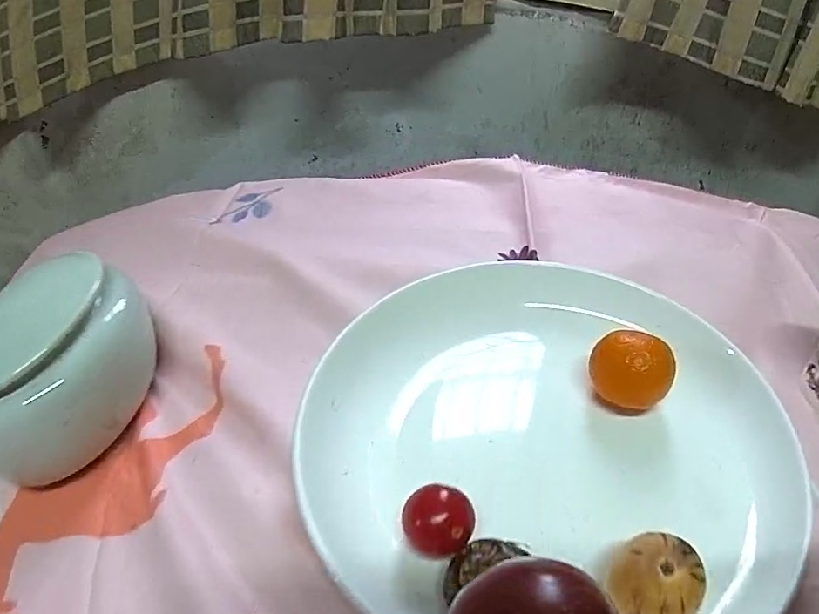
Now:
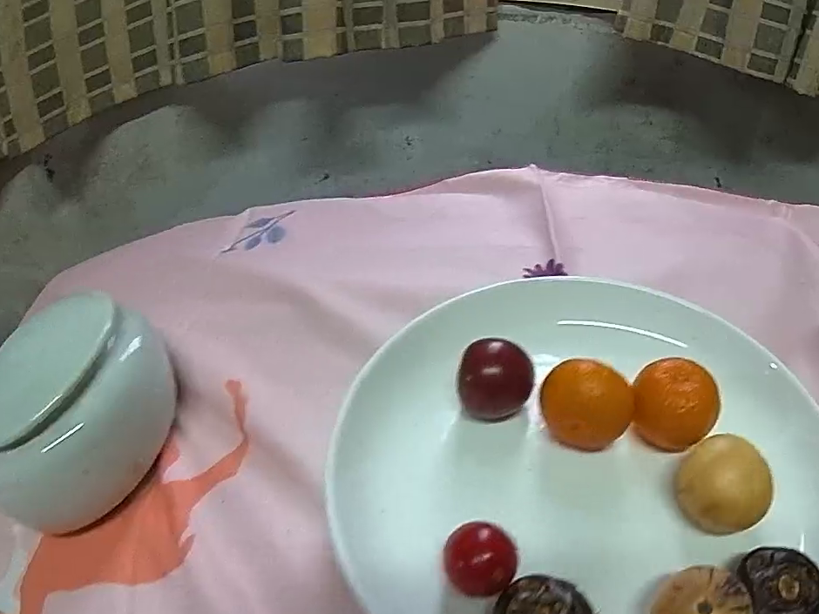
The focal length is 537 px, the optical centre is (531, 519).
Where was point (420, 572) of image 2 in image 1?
[379, 531]
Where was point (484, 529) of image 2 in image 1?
[443, 491]
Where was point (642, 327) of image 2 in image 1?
[609, 313]
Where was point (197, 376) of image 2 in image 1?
[177, 340]
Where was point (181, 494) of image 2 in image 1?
[155, 451]
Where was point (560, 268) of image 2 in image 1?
[533, 254]
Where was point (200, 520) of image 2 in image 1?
[172, 476]
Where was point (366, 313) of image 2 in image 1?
[344, 288]
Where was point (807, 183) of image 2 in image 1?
[789, 190]
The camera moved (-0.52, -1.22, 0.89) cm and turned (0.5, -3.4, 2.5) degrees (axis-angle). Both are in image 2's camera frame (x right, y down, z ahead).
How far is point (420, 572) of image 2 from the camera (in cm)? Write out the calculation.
In image 1: (379, 531)
Lens distortion: small
With the camera's turn undone = (379, 531) rotated by (-0.5, 3.4, -2.5) degrees = (414, 541)
Disparity in y = 541 - 572 = -31 px
Pixels from centre = 541 - 519 = 22 px
Depth = (focal length × move down - pixels from centre × move ahead) / disparity = (537 × (-1.22) - 22 × 0.89) / (-31) = (-655.14 - 19.58) / (-31) = -674.72 / (-31) = 21.8 cm
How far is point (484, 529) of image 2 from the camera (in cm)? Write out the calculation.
In image 1: (443, 491)
Lens distortion: small
With the camera's turn undone = (443, 491) rotated by (-0.5, 3.4, -2.5) degrees = (474, 499)
Disparity in y = 499 - 529 = -30 px
Pixels from centre = 499 - 519 = -20 px
Depth = (focal length × move down - pixels from centre × move ahead) / disparity = (537 × (-1.22) - (-20) × 0.89) / (-30) = (-655.14 - (-17.8)) / (-30) = -637.34 / (-30) = 21.2 cm
